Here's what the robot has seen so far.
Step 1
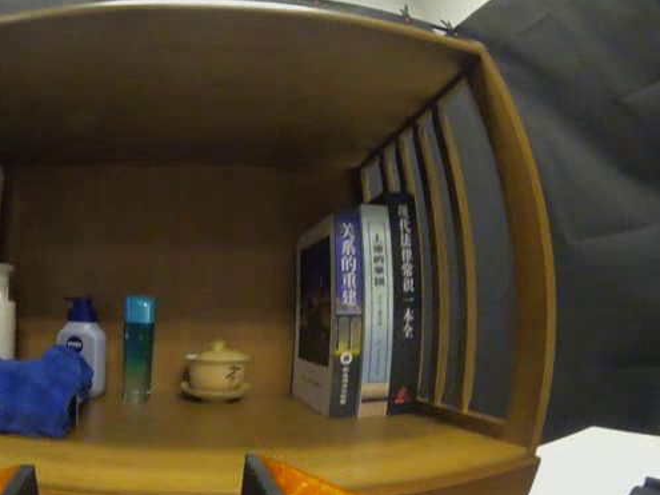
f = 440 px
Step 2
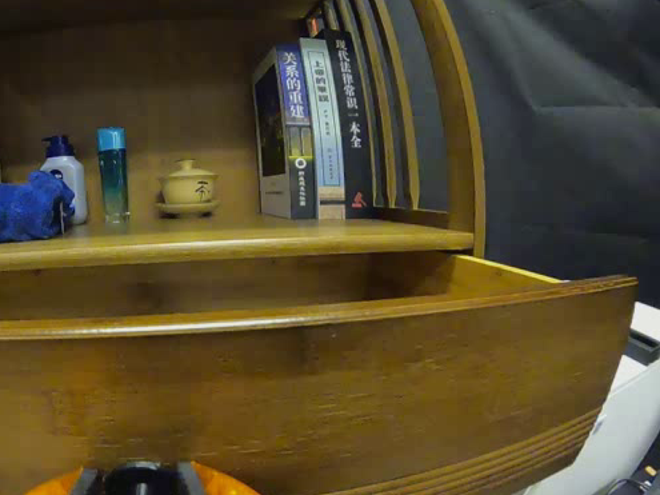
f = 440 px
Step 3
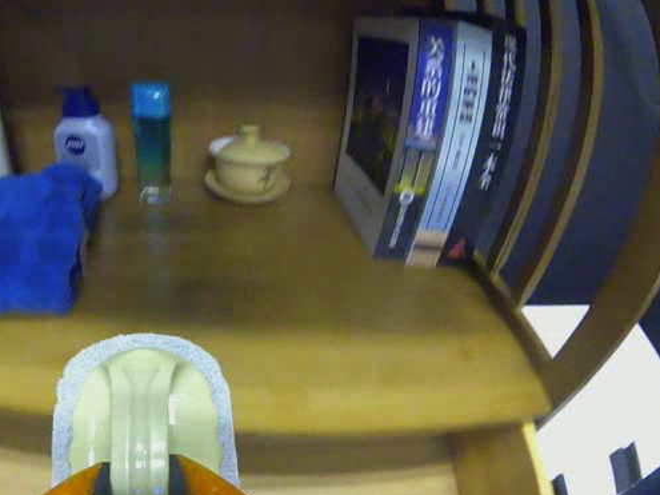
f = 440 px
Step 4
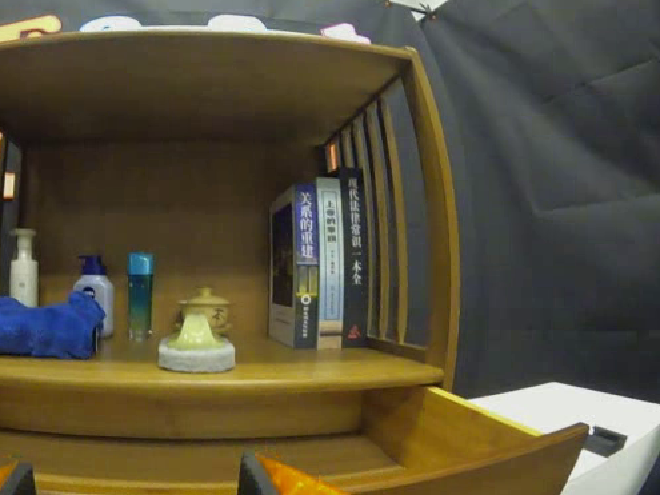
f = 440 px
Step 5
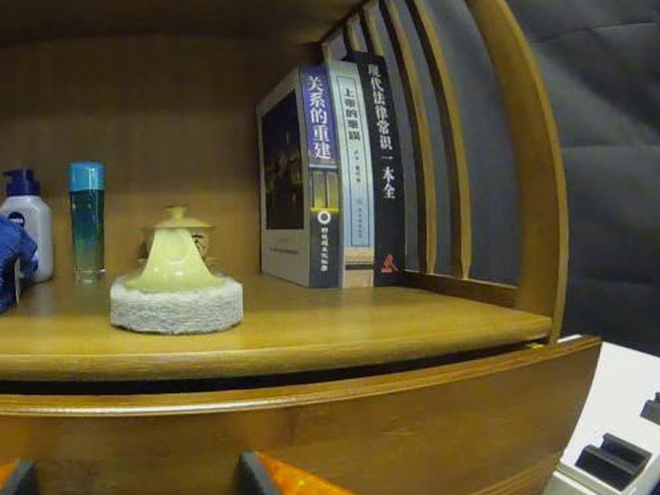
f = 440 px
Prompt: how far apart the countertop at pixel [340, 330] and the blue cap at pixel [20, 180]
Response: 15.6 inches

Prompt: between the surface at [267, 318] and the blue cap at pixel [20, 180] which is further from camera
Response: the blue cap at pixel [20, 180]

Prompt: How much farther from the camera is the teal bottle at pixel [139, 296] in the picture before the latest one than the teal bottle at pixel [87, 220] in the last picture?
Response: 7.6 inches

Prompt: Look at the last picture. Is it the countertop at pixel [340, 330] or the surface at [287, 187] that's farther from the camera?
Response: the surface at [287, 187]

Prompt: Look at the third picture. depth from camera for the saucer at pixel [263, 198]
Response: 18.5 inches

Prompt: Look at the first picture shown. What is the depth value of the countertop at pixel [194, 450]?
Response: 12.2 inches

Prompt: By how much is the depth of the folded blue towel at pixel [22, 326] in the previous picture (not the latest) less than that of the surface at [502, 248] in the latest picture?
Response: 39.2 inches

